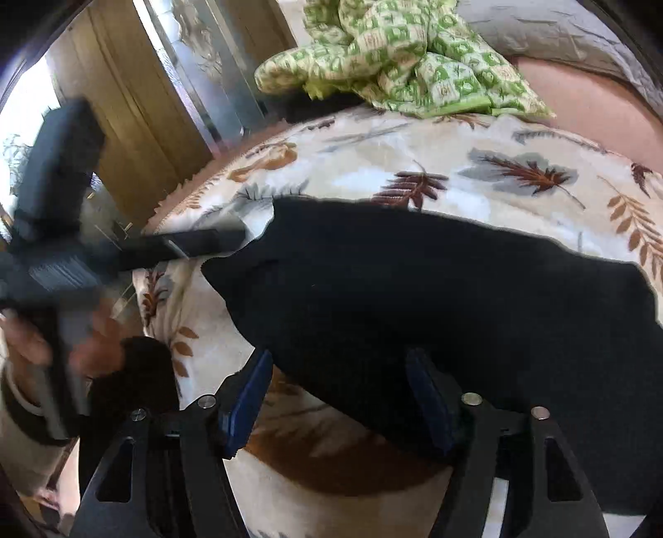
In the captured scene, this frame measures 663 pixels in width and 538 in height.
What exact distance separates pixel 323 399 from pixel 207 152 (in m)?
1.028

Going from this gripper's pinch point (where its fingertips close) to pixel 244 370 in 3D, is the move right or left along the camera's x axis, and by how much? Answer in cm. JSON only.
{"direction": "left", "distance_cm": 3.8}

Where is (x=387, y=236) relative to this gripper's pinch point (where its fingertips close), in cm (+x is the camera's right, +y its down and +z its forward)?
(3.2, -6.9, 3.6)

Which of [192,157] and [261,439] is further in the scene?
[192,157]

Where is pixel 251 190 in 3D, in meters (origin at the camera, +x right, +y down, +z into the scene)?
(-0.117, -0.128, 0.315)

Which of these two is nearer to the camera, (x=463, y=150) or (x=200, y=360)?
(x=200, y=360)

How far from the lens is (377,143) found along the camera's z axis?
271mm

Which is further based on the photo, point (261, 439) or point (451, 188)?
point (451, 188)

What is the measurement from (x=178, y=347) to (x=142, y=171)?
0.852 meters

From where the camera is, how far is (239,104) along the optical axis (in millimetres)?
803

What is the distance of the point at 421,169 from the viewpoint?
0.820 feet

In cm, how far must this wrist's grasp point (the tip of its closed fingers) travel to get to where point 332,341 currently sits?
1.0

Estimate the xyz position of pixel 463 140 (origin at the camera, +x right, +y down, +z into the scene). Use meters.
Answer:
(0.172, -0.200, 0.280)

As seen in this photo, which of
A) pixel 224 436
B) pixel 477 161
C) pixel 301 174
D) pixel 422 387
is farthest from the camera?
pixel 301 174

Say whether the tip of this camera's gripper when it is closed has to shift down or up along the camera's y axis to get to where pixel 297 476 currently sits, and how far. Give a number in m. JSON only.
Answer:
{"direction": "down", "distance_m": 0.063}

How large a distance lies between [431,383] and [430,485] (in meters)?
0.056

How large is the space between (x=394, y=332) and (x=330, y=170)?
206 millimetres

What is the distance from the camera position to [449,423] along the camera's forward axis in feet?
0.214

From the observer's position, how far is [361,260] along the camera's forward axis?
15.9 cm

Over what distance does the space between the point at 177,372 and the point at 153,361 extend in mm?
35

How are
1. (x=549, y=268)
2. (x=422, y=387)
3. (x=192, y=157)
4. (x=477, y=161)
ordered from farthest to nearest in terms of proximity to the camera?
(x=192, y=157)
(x=477, y=161)
(x=549, y=268)
(x=422, y=387)

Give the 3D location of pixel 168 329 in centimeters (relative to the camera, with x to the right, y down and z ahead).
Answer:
(-17.5, 4.6, 22.0)

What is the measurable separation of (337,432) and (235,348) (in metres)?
0.095

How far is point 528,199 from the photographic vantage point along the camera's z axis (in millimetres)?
180

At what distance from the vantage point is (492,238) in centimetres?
13.7

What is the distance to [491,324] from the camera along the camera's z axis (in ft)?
0.365

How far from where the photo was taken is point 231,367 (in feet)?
0.526
